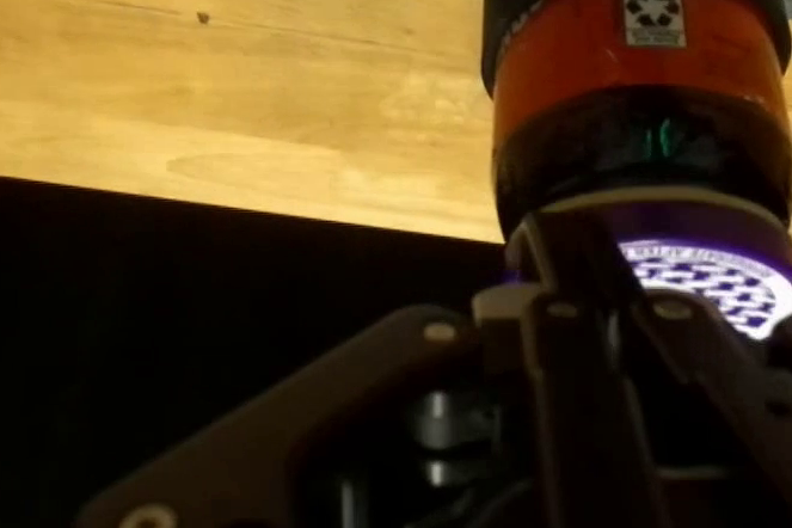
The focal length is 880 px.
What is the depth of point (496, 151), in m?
0.207
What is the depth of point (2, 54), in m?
0.357
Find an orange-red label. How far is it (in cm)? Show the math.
Location: (638, 30)
Edges: (499, 65), (772, 48)
Apparent size = √((772 − 499)² + (65 − 48)²) = 274 px
Actual size ≈ 6.2 cm
Distance = focal length × actual size ÷ apparent size = 880 × 6.2 ÷ 274 = 19.9 cm
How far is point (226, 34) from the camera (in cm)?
33.6
